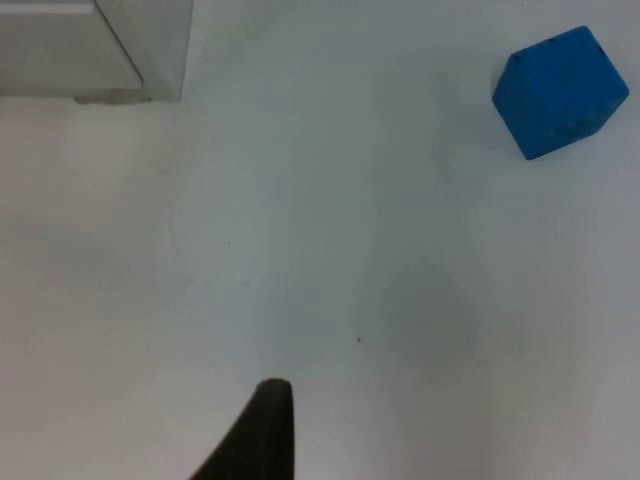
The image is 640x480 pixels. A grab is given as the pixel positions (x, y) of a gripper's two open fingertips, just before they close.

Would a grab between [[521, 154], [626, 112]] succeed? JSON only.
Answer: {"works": true}

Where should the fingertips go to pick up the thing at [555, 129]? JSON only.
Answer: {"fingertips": [[488, 68], [600, 153]]}

